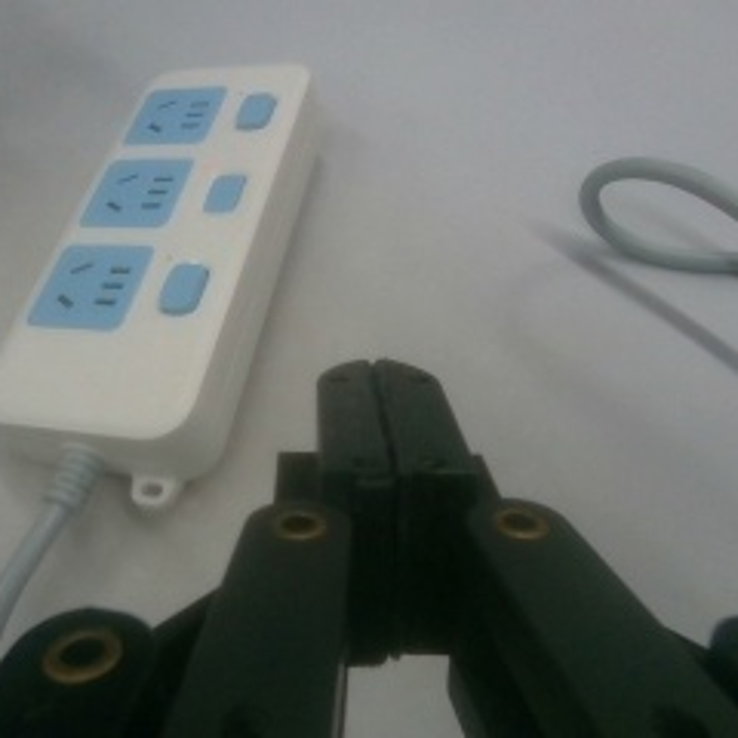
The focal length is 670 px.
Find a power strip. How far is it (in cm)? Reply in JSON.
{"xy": [121, 364], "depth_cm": 19.1}
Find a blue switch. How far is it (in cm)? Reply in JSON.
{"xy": [189, 275], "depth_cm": 20.2}
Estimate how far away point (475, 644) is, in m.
0.07
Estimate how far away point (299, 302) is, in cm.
24.5
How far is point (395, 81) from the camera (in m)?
0.31
